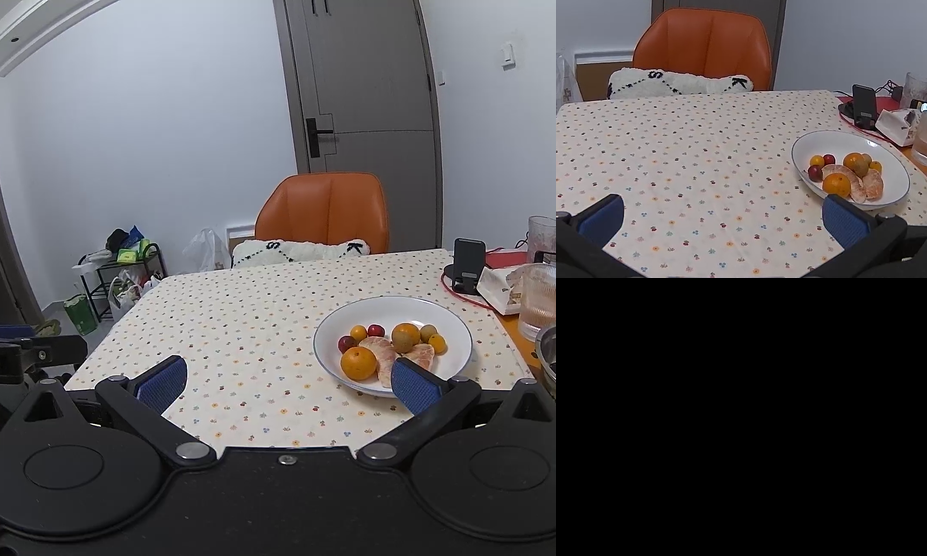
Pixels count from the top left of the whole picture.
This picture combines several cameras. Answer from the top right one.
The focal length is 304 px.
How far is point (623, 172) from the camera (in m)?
0.450
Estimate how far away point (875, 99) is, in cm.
68.0
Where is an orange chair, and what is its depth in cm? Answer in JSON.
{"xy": [705, 42], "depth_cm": 103.9}
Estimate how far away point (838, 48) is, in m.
1.478
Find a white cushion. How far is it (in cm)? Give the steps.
Position in the image: (681, 82)
Edges: (609, 84), (748, 77)
Size in the image = √((748 − 609)² + (84 − 77)²) = 139 px
Real size ≈ 45.9 cm
Distance from the camera = focal length × real size / size in the image = 304 × 45.9 / 139 = 100.4 cm
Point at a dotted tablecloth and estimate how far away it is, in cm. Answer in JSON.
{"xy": [678, 146], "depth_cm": 53.1}
